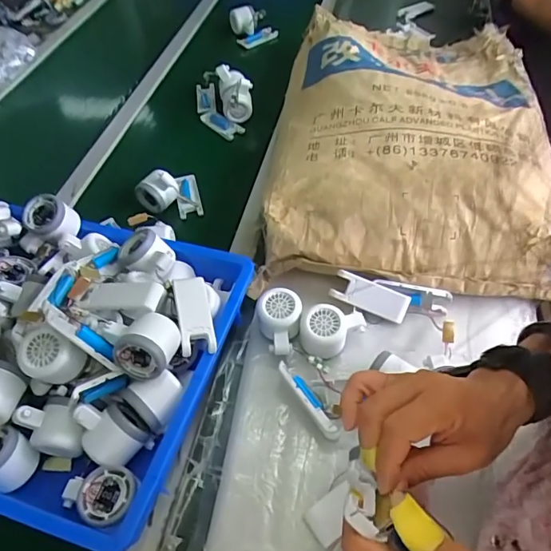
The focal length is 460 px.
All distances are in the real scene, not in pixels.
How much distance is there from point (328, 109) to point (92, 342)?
1.671ft

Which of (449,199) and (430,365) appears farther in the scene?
(449,199)

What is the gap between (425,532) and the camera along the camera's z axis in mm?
264

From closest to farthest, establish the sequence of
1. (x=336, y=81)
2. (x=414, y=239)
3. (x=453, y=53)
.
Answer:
(x=414, y=239), (x=336, y=81), (x=453, y=53)

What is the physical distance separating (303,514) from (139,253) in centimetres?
36.1

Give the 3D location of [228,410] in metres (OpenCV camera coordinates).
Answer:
(-0.057, 0.164, 0.567)

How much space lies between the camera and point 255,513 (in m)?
0.493

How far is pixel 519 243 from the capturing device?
1.984ft

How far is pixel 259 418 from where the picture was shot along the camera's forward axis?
0.546m

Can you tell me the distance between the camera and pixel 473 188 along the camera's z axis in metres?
0.625

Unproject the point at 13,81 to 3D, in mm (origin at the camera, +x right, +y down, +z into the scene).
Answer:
(-609, -451, 1082)

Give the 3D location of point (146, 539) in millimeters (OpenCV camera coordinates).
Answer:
(-135, 277, 488)

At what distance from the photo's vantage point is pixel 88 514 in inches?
17.93

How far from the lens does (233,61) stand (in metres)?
1.167

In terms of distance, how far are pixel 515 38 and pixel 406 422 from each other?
106.1 centimetres

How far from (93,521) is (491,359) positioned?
396mm

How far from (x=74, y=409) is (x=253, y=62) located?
3.120ft

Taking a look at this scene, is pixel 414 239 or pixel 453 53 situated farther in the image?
pixel 453 53

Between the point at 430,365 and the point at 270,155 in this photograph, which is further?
the point at 270,155

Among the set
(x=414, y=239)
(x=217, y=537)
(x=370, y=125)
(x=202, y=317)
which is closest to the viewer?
(x=217, y=537)

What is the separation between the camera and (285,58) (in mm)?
1114

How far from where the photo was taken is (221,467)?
1.719 ft

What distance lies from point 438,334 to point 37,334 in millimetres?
473
